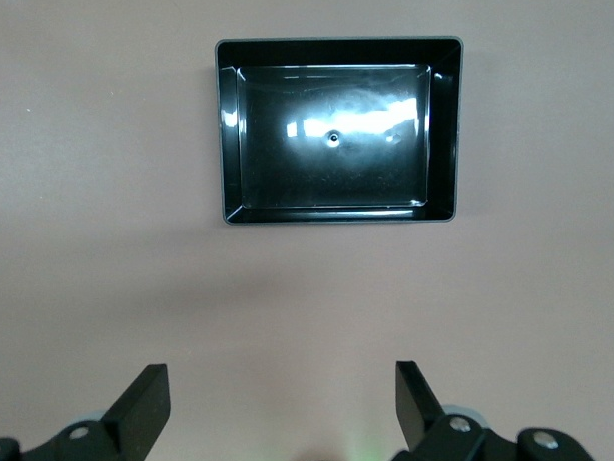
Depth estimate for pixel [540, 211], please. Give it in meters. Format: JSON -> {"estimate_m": 0.624}
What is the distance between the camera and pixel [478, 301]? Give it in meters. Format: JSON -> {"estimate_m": 0.654}
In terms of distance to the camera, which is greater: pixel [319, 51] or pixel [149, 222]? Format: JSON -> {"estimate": "pixel [149, 222]"}
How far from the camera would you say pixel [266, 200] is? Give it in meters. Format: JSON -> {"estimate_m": 0.626}
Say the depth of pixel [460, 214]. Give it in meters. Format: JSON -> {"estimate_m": 0.627}
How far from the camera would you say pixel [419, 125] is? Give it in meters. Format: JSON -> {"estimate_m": 0.604}
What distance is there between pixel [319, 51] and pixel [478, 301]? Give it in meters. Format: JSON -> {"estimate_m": 0.476}
